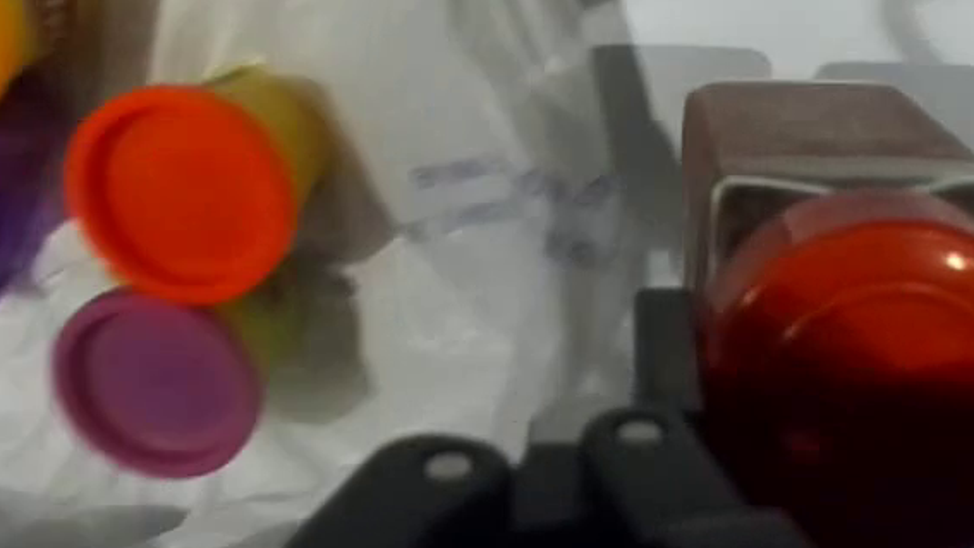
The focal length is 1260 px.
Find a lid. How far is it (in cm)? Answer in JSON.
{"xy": [157, 383], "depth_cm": 30.5}
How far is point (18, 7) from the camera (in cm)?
28.2
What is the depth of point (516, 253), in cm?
29.1
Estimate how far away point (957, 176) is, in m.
0.166
